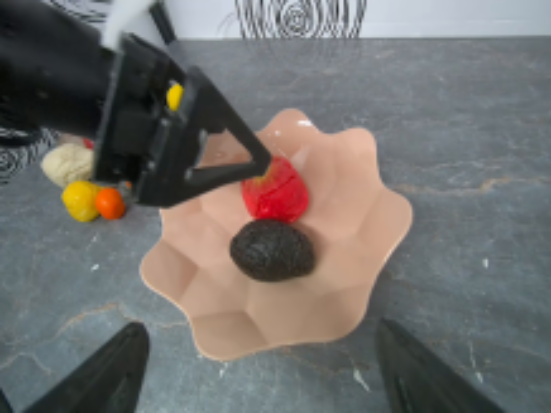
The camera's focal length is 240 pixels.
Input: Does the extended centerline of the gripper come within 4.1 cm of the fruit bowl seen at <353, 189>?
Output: no
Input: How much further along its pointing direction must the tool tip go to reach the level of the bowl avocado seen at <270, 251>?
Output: That'd be 10.7 cm.
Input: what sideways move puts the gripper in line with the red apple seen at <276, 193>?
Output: For the red apple seen at <276, 193>: 1.8 cm right.
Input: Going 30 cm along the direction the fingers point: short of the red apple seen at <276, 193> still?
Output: no
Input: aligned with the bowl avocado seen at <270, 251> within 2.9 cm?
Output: no
